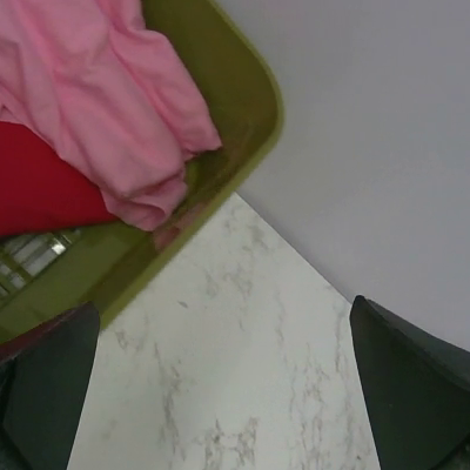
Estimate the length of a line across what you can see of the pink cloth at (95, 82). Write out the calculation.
True span: about 16.1 cm
Edge pixels: (22, 122), (170, 42)
Span in the image = sqrt((170 - 22)^2 + (122 - 42)^2) = 168 px
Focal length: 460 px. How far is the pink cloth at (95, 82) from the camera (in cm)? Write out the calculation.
Distance = focal length * true span / span in the image = 460 * 16.1 / 168 = 44.1 cm
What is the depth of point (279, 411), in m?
0.528
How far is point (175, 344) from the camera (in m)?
0.487
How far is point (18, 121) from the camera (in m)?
0.424
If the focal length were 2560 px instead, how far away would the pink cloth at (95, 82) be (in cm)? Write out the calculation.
Distance = focal length * true span / span in the image = 2560 * 16.1 / 168 = 245.3 cm
